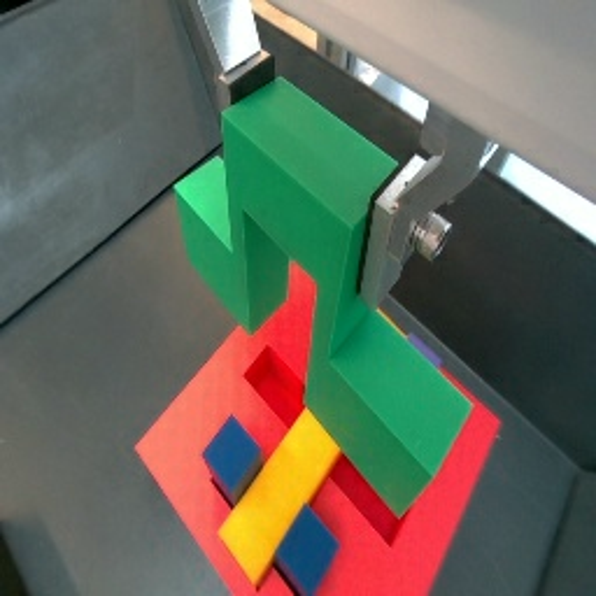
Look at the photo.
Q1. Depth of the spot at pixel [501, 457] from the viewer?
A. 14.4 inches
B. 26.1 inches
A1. A. 14.4 inches

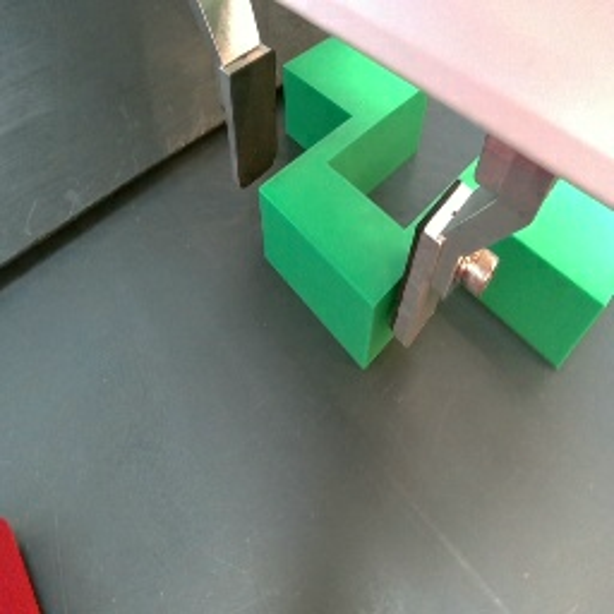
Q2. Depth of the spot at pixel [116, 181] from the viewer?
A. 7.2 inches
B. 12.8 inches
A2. A. 7.2 inches

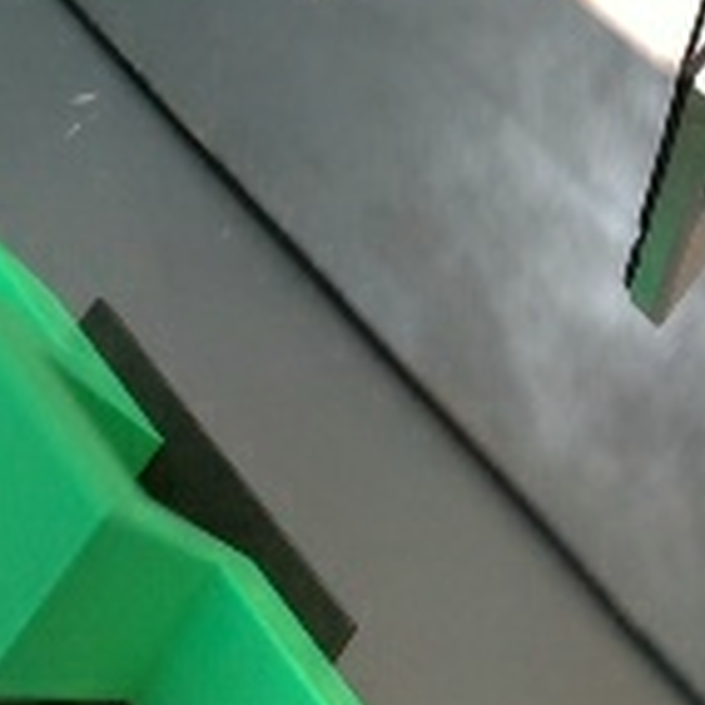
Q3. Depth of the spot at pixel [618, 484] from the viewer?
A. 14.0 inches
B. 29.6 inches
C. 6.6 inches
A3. A. 14.0 inches

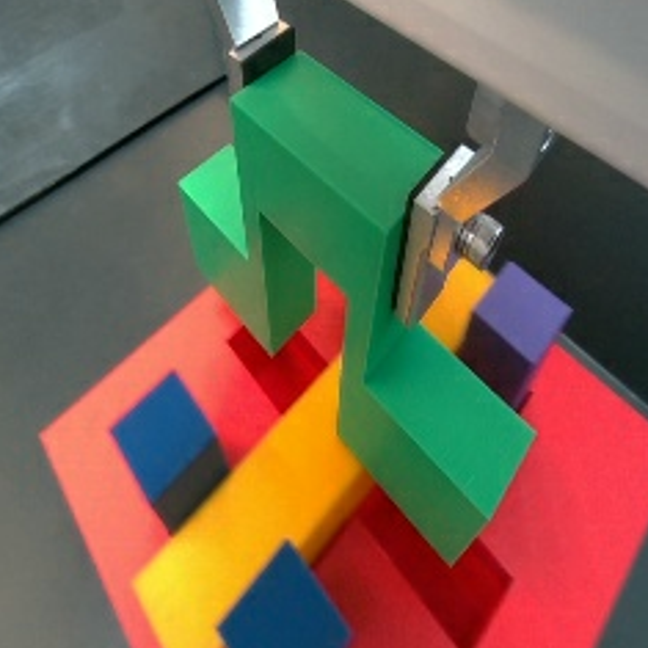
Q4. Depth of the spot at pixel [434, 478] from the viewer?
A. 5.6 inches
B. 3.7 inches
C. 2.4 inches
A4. A. 5.6 inches

